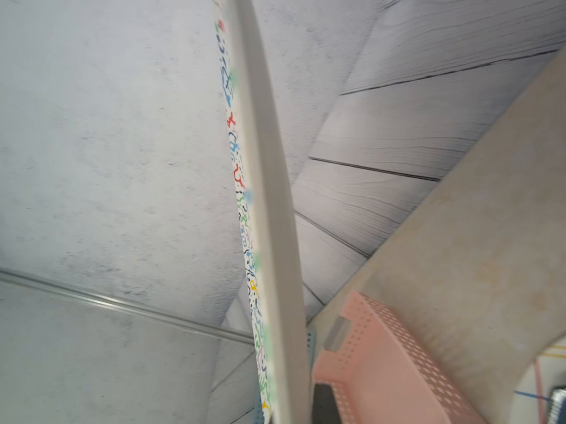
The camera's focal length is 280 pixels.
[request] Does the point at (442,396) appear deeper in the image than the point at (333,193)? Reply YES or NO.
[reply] NO
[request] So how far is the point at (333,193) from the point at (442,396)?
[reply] 0.376 m
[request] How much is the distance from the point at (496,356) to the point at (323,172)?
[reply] 0.384 m
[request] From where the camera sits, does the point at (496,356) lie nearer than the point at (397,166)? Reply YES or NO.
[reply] YES
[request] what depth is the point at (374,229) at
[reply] 0.624 m
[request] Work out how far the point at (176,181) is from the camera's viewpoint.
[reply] 0.612 m
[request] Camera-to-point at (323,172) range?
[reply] 0.562 m
